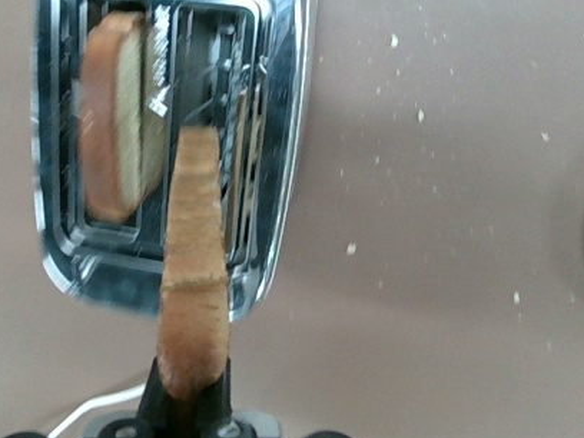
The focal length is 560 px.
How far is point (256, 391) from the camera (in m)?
0.57
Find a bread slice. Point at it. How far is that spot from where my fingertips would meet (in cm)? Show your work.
Where the fingertips would meet: at (190, 387), depth ≈ 16.4 cm
Bread slice: at (193, 337), depth ≈ 13.2 cm
Ahead = object depth - fingertip depth = 13.2 - 16.4 = -3.2 cm
Right of the fingertips ≈ 0.3 cm
Down from the fingertips ≈ -2.4 cm
Distance = √(ahead² + right² + down²) = √((-3.2)² + 0.3² + (-2.4)²) = 4.0 cm
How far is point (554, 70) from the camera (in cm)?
43.1
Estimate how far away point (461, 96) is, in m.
0.45
